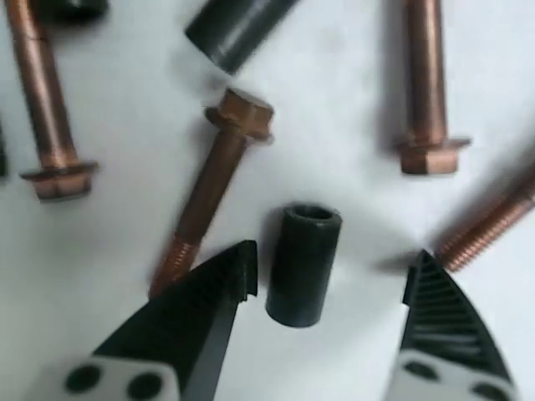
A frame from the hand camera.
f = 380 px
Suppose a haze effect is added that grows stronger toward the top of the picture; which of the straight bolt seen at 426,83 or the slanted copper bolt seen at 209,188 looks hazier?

The straight bolt

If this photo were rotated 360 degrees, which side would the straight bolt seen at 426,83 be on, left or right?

Right

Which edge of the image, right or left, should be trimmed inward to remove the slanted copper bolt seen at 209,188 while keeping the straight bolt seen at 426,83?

Left

